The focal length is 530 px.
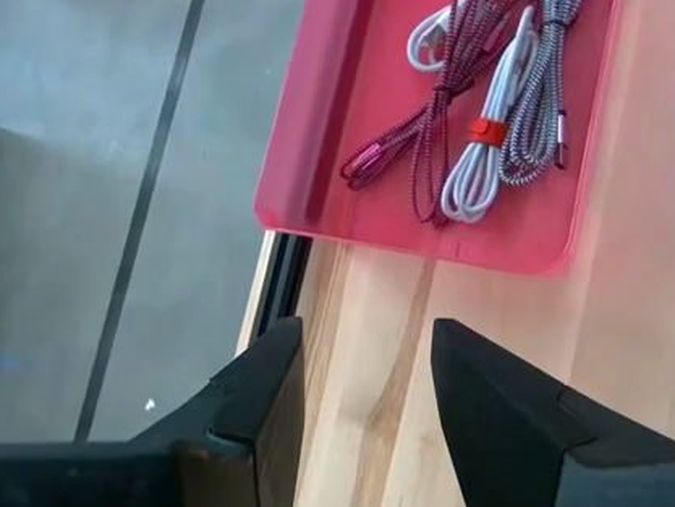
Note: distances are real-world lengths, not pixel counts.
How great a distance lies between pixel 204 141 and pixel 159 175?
0.713ft

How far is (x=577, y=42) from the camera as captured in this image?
11.86 inches

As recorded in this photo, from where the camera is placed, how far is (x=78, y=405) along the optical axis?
5.866 feet

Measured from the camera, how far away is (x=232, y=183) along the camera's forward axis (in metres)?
1.584

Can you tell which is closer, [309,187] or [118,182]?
[309,187]

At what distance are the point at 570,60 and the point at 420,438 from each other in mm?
236

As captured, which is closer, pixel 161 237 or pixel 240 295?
pixel 240 295

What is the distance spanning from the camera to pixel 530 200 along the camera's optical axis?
0.300 m

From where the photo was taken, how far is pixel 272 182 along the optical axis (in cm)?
33.8

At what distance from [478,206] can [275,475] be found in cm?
25.3

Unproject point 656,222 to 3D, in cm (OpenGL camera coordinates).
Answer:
(16.2, 1.6, -26.6)

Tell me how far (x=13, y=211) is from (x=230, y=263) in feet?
4.165

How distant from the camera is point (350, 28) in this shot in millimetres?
375

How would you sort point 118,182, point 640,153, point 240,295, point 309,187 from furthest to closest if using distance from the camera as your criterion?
point 118,182
point 240,295
point 309,187
point 640,153

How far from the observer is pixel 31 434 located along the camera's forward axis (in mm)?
1901

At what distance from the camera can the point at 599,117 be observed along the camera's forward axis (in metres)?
0.289

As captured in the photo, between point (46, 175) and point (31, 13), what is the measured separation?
89.8 centimetres

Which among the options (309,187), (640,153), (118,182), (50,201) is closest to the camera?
(640,153)

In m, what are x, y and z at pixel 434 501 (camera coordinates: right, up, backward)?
(0.055, -0.141, -0.297)

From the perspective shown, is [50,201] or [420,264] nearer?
[420,264]

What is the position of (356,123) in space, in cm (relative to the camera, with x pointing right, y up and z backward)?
(1.3, 9.2, -37.2)

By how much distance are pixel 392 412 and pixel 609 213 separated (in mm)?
167

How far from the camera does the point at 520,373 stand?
8.1cm
